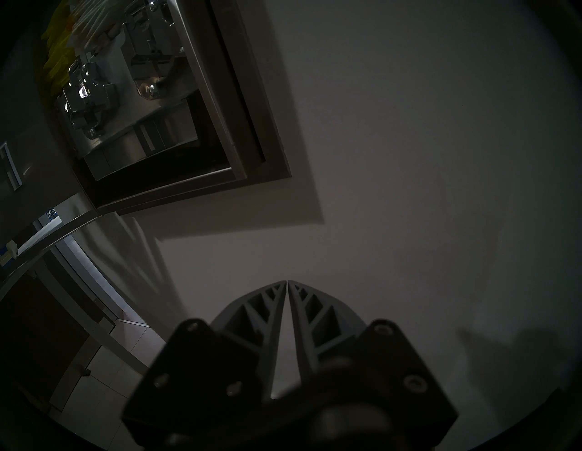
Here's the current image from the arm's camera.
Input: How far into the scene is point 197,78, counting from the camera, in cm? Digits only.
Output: 17.1
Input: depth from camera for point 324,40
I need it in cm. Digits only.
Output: 17.8
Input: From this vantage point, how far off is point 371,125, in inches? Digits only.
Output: 8.2
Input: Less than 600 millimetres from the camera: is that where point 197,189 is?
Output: Yes
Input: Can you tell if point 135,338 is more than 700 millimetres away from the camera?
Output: Yes
